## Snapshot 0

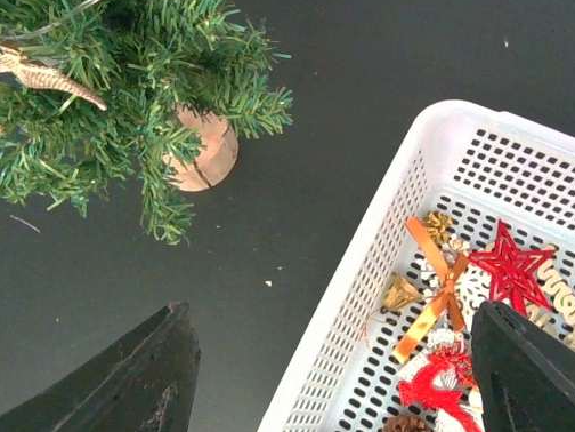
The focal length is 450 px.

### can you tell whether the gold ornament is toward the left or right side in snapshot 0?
right

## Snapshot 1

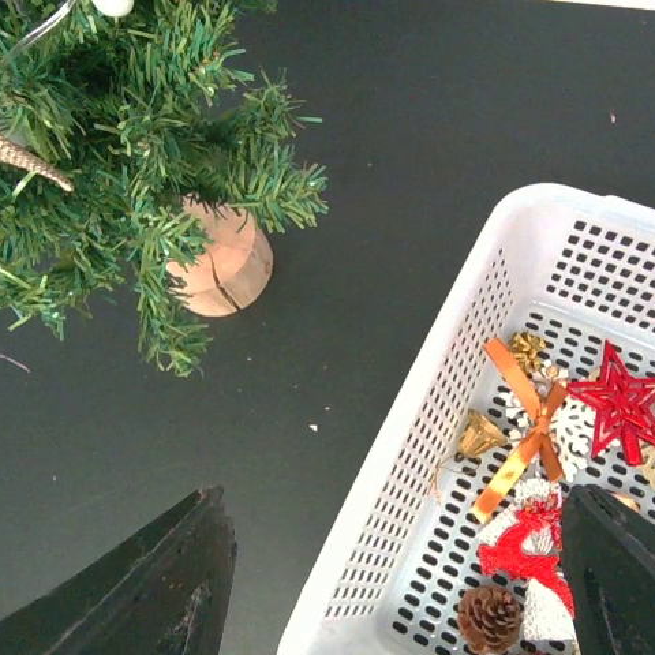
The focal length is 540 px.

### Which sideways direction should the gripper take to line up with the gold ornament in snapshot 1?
right

